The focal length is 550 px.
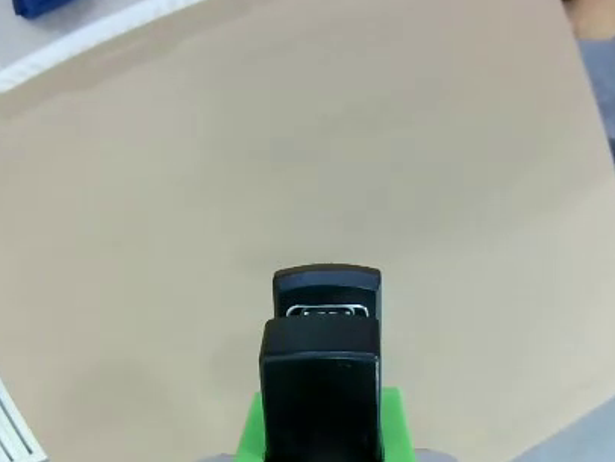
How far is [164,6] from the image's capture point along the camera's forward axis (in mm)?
358

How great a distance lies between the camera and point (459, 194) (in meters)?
0.46

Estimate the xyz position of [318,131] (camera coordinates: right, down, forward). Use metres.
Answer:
(0.009, -0.079, 0.430)

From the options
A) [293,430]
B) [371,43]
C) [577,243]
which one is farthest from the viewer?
[577,243]

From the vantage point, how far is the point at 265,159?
0.43 m

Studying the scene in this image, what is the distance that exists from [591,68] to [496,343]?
1.33 metres

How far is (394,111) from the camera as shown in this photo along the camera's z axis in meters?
0.44

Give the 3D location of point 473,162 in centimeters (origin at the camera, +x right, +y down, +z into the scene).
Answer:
(14.2, -6.0, 45.5)

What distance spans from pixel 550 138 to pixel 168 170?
0.33m

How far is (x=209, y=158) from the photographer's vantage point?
418 mm

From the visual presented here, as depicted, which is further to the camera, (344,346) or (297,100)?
(297,100)

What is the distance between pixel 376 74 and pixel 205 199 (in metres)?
0.17

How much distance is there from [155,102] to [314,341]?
33.2 cm

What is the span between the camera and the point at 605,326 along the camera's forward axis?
50.3 centimetres

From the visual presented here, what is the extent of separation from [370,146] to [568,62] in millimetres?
214

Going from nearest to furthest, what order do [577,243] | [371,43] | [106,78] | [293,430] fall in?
1. [293,430]
2. [106,78]
3. [371,43]
4. [577,243]

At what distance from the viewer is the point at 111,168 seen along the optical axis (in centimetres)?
40.6

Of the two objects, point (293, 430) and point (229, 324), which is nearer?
point (293, 430)

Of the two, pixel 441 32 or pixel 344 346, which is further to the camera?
pixel 441 32

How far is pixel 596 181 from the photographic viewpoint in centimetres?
48.0

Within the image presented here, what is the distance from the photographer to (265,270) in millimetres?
436

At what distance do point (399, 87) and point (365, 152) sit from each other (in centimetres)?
6.1

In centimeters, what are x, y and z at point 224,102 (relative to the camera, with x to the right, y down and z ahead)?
(-6.4, -10.0, 41.5)
